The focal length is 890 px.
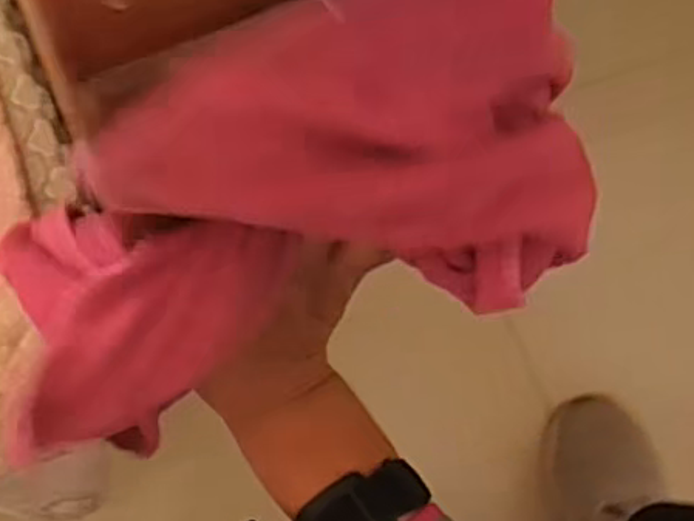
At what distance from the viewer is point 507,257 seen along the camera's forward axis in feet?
1.01

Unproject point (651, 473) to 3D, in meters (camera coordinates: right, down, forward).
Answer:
(0.236, 0.169, 0.734)

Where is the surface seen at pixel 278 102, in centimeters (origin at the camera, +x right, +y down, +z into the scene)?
(-1.8, -4.1, 23.4)

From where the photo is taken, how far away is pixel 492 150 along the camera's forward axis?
291mm

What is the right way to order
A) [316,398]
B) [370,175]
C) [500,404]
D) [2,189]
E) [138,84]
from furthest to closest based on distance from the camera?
[500,404] > [316,398] > [2,189] > [370,175] > [138,84]

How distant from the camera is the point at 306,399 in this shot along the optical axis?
404 millimetres

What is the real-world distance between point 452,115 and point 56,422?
0.588 feet

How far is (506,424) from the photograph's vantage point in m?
0.84

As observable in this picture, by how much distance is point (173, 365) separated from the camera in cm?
32.0

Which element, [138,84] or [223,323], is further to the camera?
[223,323]

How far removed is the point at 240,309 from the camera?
31.0 centimetres

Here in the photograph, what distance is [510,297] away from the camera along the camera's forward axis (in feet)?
1.02

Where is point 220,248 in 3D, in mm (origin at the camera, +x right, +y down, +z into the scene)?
(-43, -4, 297)

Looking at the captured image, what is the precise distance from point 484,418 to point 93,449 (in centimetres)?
47.4

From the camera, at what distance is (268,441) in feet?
1.31

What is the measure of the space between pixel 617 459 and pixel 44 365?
0.55 m

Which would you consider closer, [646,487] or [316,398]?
[316,398]

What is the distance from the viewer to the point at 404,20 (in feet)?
0.77

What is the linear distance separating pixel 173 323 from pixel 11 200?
0.11m

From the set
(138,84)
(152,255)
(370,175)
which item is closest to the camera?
(138,84)

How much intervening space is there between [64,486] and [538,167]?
0.32m

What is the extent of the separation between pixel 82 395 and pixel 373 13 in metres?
0.17

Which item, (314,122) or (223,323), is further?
(223,323)
